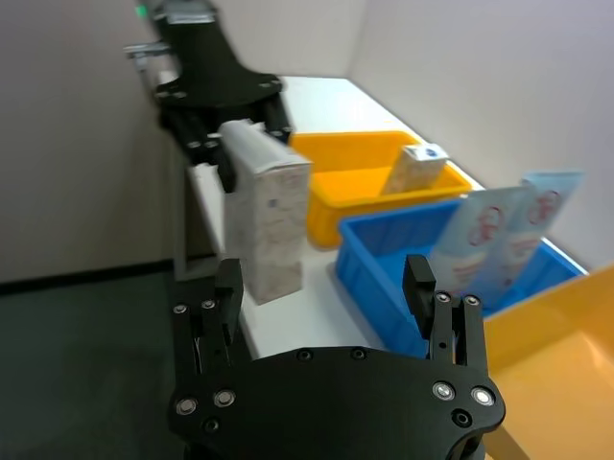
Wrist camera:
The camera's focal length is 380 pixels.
Q1. Of the two, the spot at (x=300, y=76) and the spot at (x=525, y=241), which one is farther back?
A1. That would be the spot at (x=300, y=76).

Q2. Distance from camera to the spot at (x=263, y=219): does it exceed 300 mm? Answer yes or no.
A2. no

Q3. Can you measure the spot at (x=300, y=76) to the spot at (x=263, y=219)? Answer in millimetres.
A3. Straight line: 888 mm.

Q4. how far away is the spot at (x=352, y=333) from the spot at (x=247, y=378)
Answer in millimetres.
A4. 313 mm or so.

Q5. Guess how far the spot at (x=352, y=333) is from the lens. Answer in millimetres.
A5. 418 mm from the camera.

Q6. What distance separates the spot at (x=453, y=412) from the spot at (x=525, y=241)? Answer in millimetres.
A6. They're about 337 mm apart.

